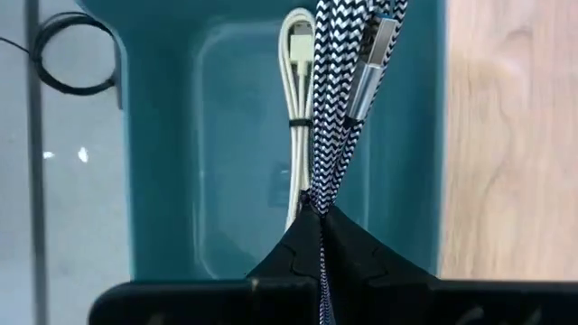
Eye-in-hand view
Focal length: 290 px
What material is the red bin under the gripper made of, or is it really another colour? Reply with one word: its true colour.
Teal
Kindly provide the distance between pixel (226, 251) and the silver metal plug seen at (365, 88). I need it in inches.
5.8in
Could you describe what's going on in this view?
A black gripper is holding a bundled black-and-white patterned cable above a teal plastic bin. A white cable, tied with a black band, lies in the bin. There is a light wood surface on the right and a pale grey one with a coiled black cord on the left.
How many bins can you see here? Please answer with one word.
One
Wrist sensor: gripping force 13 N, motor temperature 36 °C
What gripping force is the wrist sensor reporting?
The wrist sensor reports a gripping force of 13 N.
